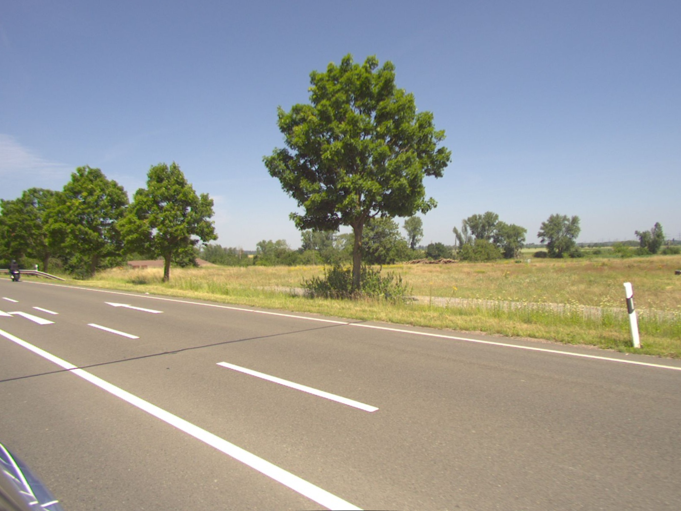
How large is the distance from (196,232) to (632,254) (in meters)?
79.4

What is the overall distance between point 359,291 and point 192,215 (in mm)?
14078

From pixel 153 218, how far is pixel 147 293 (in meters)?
6.09

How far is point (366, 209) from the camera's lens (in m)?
14.8

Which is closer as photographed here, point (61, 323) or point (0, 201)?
point (61, 323)

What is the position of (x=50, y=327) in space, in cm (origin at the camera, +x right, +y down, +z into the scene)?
(-660, 159, 988)

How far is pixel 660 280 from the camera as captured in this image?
2584cm

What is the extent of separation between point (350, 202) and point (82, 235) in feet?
97.7

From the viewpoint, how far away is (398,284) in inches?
595

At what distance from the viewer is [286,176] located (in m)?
15.4

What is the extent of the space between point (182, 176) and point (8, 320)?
16.2 meters

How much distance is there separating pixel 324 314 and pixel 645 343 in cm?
728

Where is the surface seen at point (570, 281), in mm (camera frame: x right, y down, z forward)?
(14033, 1559, 25465)

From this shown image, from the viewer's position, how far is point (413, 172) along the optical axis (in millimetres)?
13221

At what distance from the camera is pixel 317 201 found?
13873mm

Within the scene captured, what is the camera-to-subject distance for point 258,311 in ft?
41.6

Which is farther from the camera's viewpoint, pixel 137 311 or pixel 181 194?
pixel 181 194

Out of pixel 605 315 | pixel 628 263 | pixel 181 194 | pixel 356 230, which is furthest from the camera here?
pixel 628 263

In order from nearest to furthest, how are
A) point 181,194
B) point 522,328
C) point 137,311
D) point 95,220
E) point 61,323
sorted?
1. point 522,328
2. point 61,323
3. point 137,311
4. point 181,194
5. point 95,220

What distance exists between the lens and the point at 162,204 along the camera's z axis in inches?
1007

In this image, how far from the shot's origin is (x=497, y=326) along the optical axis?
8.67m

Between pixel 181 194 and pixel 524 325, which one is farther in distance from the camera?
pixel 181 194

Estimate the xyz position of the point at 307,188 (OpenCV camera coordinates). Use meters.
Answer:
(-1.09, -2.15, 14.16)
